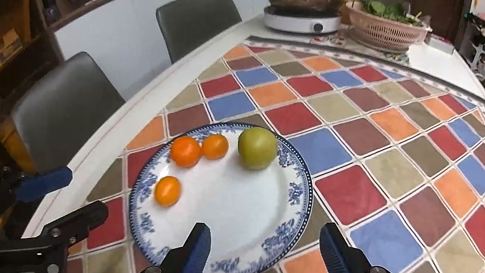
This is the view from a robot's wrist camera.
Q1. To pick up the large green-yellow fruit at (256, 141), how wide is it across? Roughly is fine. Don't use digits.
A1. four centimetres

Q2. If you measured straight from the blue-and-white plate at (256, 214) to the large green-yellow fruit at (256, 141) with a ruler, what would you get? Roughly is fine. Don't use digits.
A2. eight centimetres

